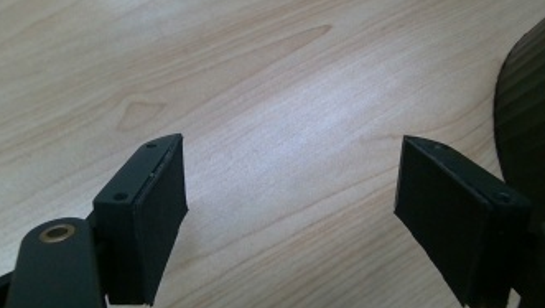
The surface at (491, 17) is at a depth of two hundred two millimetres.
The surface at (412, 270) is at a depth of one hundred forty-five millimetres.
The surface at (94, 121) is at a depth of one hundred forty-one millimetres.
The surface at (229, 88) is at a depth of one hundred fifty-seven millimetres.
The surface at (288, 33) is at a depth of one hundred seventy-three millimetres.
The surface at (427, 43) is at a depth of one hundred eighty-six millimetres.
